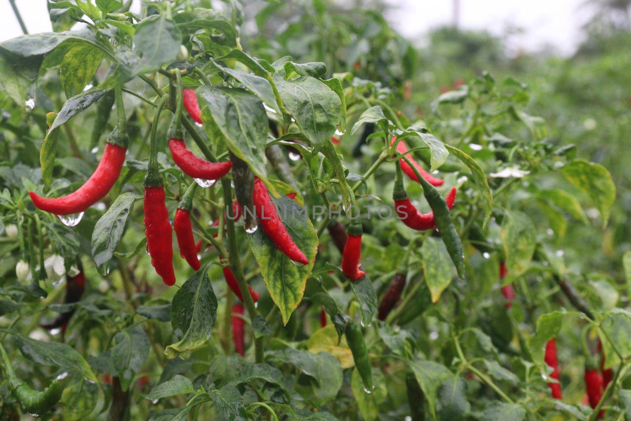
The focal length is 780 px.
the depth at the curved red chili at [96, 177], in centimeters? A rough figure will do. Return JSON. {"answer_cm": 33}
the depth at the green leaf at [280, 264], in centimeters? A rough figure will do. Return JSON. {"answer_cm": 36}
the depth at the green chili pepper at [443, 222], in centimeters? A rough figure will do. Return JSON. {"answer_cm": 40}
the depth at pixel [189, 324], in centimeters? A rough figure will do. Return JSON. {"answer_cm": 38}
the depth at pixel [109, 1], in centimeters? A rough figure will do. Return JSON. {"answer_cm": 35}
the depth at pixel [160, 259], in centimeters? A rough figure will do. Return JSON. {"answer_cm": 35}
